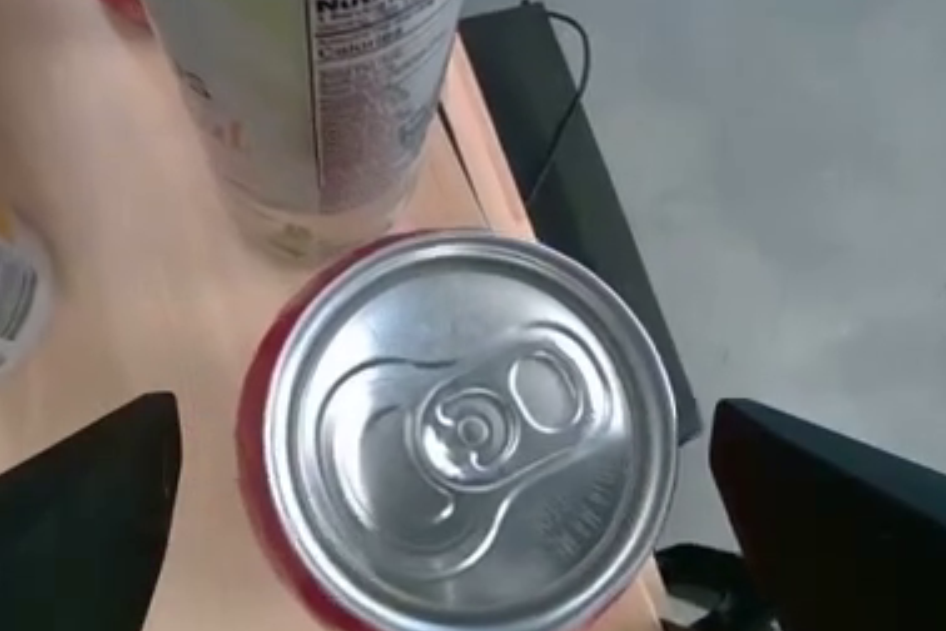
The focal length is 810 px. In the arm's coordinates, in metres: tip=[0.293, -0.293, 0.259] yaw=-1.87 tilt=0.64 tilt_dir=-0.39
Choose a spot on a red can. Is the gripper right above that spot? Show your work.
Red can: at (464, 439)
Spot straight below the gripper: (467, 426)
Gap right in the picture ≈ 0.000 m
Gap up in the picture ≈ -0.002 m
Picture right, in the arm's axes = (cos(yaw), sin(yaw)) = (cos(-1.87), sin(-1.87)) = (-0.295, -0.956)
Picture up, in the arm's axes = (-sin(yaw), cos(yaw)) = (0.956, -0.295)
Move = gap right × picture right + gap up × picture up = 0.000 × (-0.295, -0.956) + (-0.002) × (0.956, -0.295) = (-0.002, 0.001) m
Target = tip + move = (0.293, -0.293) + (-0.002, 0.001) = (0.291, -0.292) m
Distance to move = √((-0.002)² + 0.001²) = 0.002 m
Lined up (within 0.02 m)? 0.002 < 0.02, so yes
